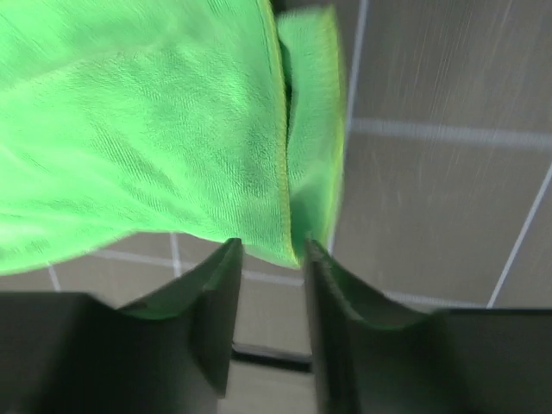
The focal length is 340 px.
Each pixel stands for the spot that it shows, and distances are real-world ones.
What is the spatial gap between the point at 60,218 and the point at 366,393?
0.725 feet

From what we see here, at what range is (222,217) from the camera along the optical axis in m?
0.182

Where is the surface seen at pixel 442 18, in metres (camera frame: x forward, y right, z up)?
(0.146, 0.072, 0.082)

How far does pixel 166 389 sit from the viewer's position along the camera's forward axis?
65 millimetres

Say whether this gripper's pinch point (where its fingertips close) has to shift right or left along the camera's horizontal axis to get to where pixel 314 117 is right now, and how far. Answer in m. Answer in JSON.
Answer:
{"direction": "right", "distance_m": 0.020}

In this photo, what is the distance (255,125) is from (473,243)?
0.141 metres

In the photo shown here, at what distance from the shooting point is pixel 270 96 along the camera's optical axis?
0.511ft

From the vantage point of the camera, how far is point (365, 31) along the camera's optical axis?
0.153 m

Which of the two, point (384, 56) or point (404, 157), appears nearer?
point (384, 56)

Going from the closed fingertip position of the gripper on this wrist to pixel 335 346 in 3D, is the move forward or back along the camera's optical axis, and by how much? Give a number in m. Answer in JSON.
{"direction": "back", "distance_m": 0.065}

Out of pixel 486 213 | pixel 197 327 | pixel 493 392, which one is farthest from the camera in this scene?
pixel 486 213

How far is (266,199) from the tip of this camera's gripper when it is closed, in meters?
0.032

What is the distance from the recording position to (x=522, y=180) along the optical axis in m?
0.172

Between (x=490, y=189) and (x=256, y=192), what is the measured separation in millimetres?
123

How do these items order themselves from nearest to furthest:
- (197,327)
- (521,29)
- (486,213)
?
(197,327)
(521,29)
(486,213)

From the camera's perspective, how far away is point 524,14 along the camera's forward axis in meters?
0.141

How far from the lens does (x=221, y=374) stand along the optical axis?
11.5 centimetres

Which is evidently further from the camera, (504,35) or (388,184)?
(388,184)

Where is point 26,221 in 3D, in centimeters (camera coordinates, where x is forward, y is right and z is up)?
(22.5, -16.9, -1.0)

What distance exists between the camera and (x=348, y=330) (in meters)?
0.071

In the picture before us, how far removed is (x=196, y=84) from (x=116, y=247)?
14.2cm

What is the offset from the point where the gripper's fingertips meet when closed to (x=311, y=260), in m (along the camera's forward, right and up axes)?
(-0.016, 0.016, -0.003)

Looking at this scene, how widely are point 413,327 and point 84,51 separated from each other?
7.51 inches

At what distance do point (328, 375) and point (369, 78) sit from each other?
13.2 centimetres

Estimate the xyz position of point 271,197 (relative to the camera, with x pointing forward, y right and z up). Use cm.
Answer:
(17.2, -0.3, 0.5)

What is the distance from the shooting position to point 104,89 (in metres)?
0.168

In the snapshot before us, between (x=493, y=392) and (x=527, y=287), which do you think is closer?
(x=493, y=392)
